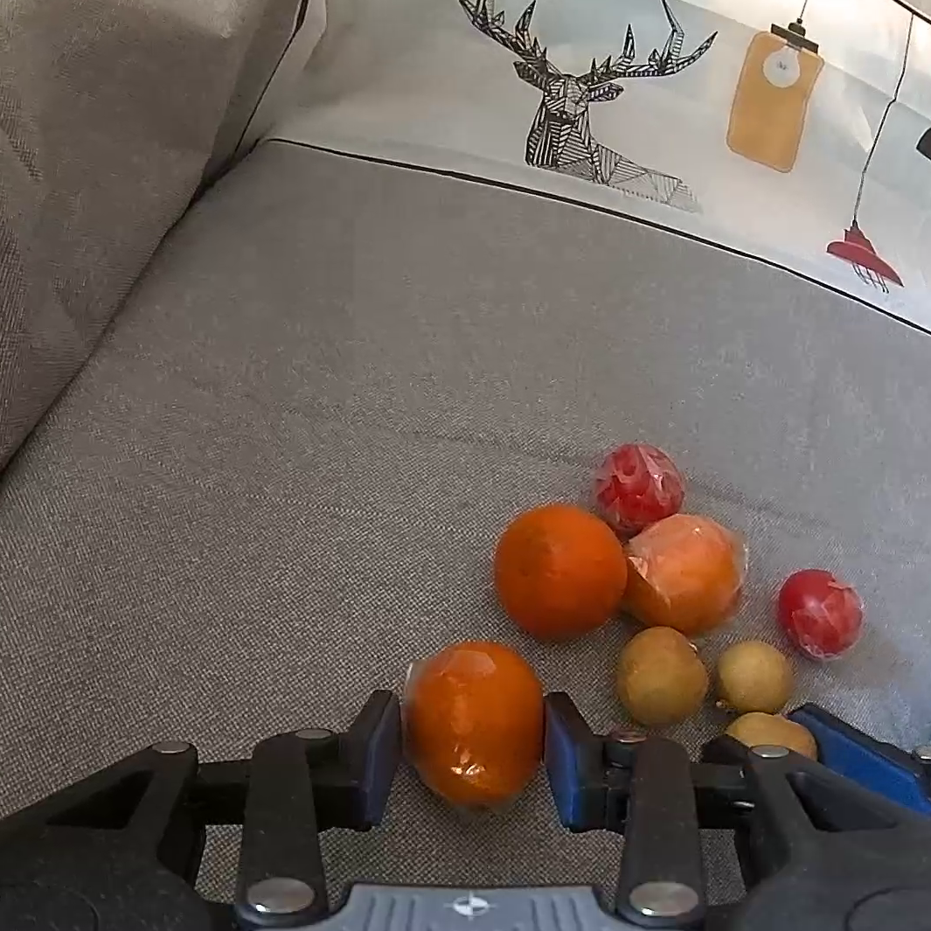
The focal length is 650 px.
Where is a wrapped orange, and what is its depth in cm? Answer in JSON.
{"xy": [475, 723], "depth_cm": 13.5}
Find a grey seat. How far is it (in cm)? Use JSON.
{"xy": [319, 386], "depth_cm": 22.7}
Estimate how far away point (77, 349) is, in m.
0.18
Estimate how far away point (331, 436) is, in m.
0.22
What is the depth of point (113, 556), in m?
0.17
